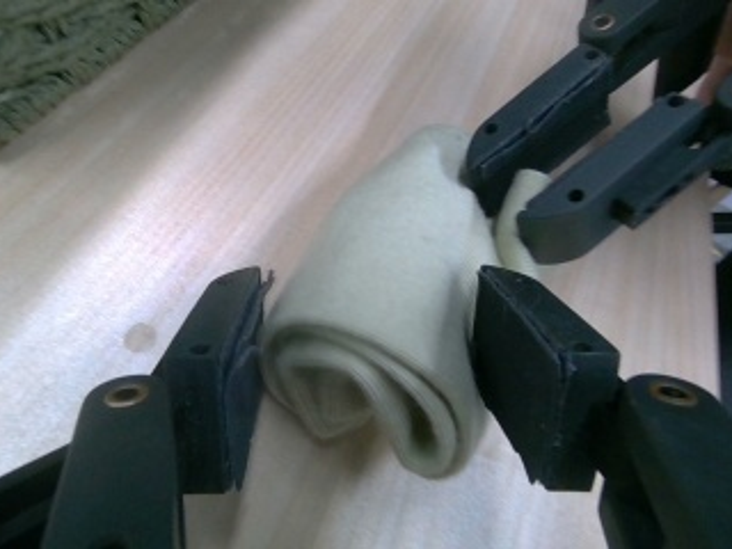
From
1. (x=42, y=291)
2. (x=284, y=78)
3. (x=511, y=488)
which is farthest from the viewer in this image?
(x=284, y=78)

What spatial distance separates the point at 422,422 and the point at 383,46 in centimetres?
13.9

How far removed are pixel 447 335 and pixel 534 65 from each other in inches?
6.63

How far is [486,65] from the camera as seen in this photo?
0.196 m

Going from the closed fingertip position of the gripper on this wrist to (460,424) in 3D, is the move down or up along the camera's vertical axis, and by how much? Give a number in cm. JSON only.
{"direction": "down", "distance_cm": 1.7}

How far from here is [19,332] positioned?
0.090 m

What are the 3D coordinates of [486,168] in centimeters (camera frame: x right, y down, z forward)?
(2.7, -2.4, 11.6)

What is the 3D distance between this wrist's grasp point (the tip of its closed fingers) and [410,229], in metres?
0.027

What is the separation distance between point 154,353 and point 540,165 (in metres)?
0.101

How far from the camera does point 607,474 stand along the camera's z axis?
7.0cm

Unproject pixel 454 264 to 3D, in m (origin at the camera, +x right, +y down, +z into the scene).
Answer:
(0.016, -0.002, 0.092)

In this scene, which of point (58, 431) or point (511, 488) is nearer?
point (58, 431)

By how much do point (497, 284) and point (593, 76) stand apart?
0.065m

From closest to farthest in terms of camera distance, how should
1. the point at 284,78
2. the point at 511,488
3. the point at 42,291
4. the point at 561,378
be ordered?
the point at 561,378 → the point at 42,291 → the point at 511,488 → the point at 284,78

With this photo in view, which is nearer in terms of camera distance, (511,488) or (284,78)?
(511,488)

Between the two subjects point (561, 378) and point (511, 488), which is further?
point (511, 488)

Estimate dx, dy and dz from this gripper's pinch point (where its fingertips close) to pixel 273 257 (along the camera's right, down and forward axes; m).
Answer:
(-0.022, -0.012, 0.006)

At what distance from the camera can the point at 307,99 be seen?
0.490 ft

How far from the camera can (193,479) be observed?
0.216 ft

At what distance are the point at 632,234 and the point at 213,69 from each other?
151mm

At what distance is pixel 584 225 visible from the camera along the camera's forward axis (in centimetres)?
10.9

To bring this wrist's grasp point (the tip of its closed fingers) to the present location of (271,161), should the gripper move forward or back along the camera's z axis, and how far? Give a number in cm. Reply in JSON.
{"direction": "forward", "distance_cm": 1.9}

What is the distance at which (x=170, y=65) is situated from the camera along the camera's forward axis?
0.134 meters

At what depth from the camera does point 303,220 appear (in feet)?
0.421

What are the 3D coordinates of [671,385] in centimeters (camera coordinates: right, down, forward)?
(4.0, 1.5, 6.8)

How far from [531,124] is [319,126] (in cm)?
6.0

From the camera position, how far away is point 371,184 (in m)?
0.103
